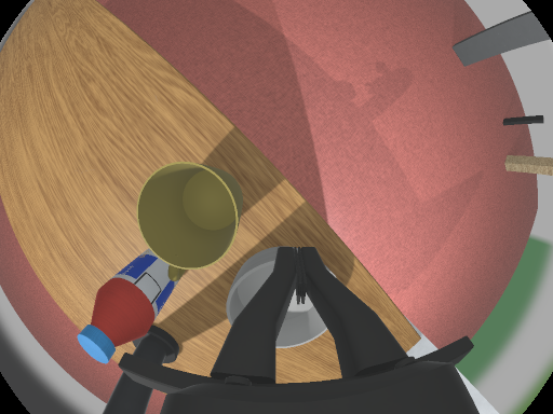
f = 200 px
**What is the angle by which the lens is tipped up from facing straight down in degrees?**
11

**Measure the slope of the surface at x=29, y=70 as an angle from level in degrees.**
0

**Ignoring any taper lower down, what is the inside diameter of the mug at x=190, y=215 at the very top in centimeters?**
7.7

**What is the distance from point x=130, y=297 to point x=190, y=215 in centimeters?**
12.3

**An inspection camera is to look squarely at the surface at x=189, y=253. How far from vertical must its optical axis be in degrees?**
89

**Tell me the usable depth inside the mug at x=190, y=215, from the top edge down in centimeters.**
9.6

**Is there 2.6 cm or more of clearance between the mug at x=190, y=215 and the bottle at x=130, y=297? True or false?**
false

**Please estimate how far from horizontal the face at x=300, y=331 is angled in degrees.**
84

